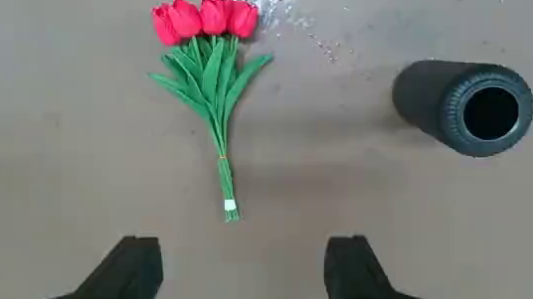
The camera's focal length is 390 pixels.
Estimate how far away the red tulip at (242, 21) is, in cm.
51.3
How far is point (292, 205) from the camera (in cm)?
60.2
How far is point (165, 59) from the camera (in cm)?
54.8
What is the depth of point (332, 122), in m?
0.574
